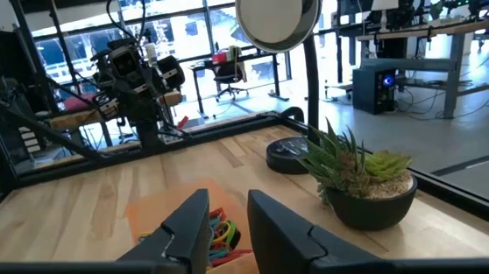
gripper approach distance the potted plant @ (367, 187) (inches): 8
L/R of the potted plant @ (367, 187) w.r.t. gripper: right
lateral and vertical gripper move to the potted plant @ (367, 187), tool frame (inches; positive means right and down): [7, 4]
